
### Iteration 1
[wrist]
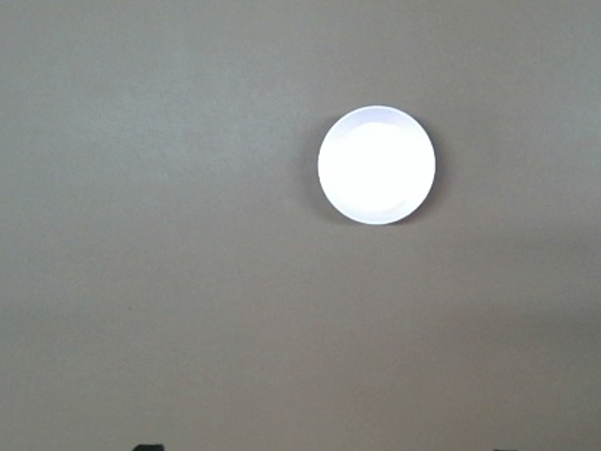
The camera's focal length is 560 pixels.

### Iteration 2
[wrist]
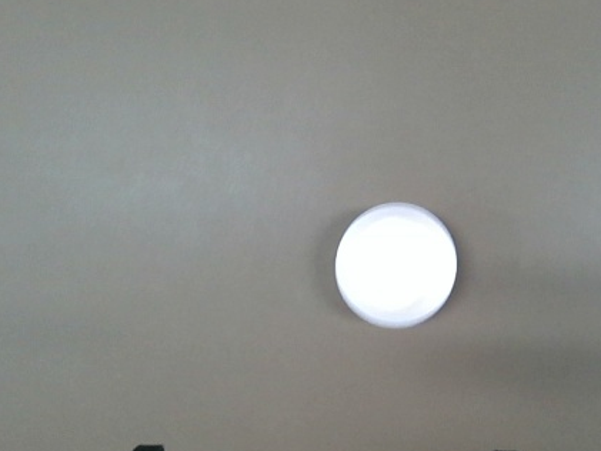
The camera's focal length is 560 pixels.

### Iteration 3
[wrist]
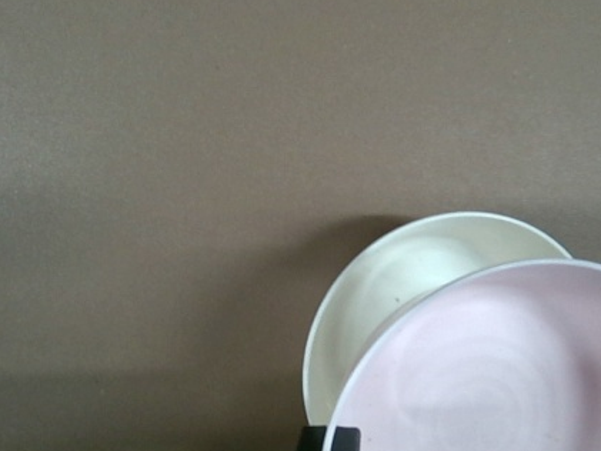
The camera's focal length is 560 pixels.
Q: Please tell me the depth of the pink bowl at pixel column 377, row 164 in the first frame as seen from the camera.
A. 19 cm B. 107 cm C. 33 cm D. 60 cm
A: D
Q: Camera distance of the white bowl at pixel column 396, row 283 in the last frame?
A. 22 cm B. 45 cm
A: A
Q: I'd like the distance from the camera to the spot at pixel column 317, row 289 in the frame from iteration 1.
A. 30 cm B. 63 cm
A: B
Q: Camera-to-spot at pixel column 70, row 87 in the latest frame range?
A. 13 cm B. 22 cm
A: B
